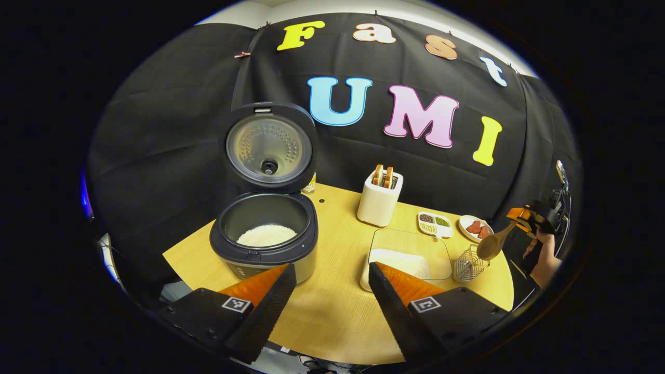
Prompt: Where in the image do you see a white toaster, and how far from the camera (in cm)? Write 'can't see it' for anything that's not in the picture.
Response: (x=380, y=197), 50.6 cm

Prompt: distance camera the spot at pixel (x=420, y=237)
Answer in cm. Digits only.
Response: 50.1

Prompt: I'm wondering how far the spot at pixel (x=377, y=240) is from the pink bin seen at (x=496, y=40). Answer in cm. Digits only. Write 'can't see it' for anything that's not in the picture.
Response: can't see it

